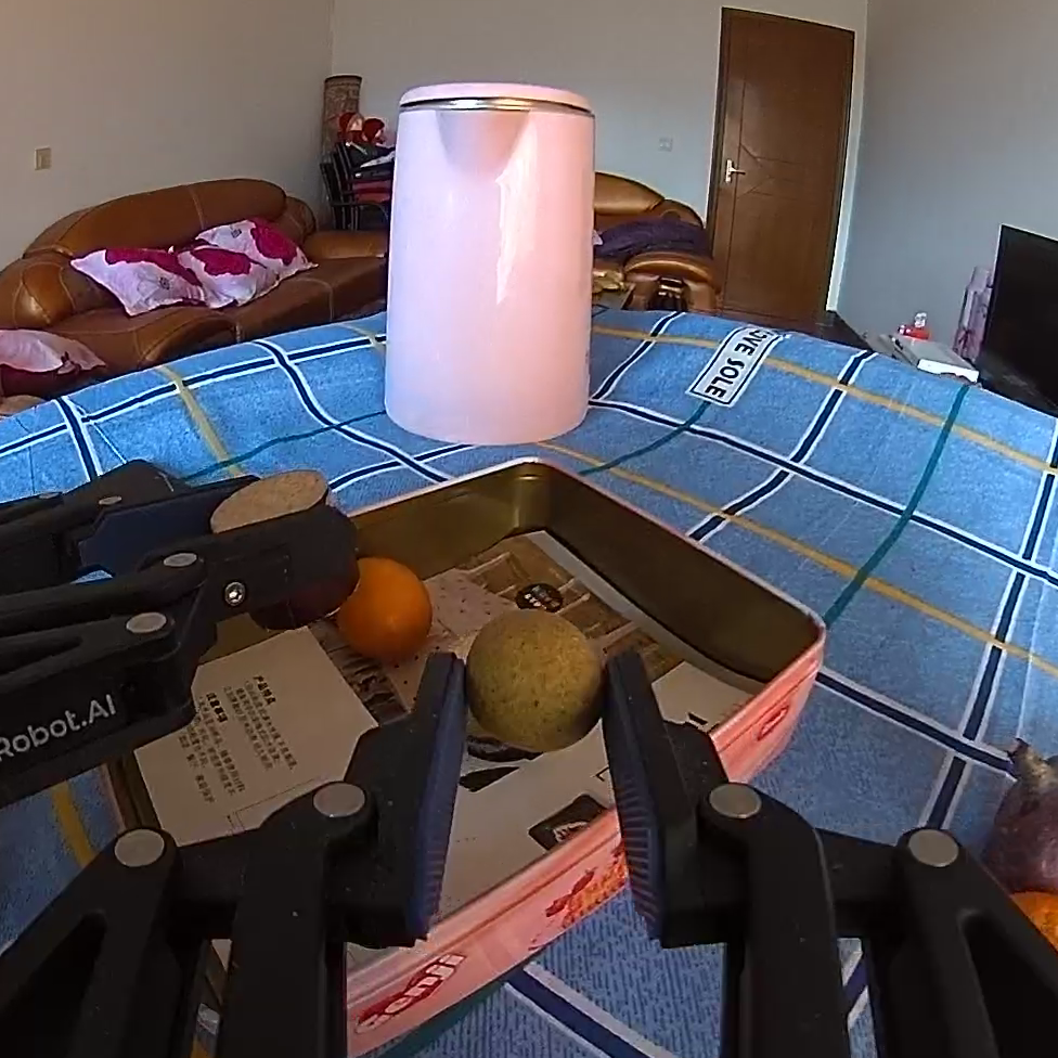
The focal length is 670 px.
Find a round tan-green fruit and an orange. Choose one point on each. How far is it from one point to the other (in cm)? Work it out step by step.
Round tan-green fruit: at (534, 671), depth ≈ 10.9 cm
Orange: at (385, 617), depth ≈ 21.8 cm
Gap in the image plane ≈ 5.0 cm
Depth gap = 21.8 − 10.9 = 10.9 cm
Straight-line distance = √(gap in the image plane² + depth gap²) = √(5.0² + 10.9²) = 12.0 cm
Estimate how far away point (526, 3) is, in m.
3.387
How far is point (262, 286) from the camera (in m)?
2.426
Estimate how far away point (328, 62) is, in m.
3.634
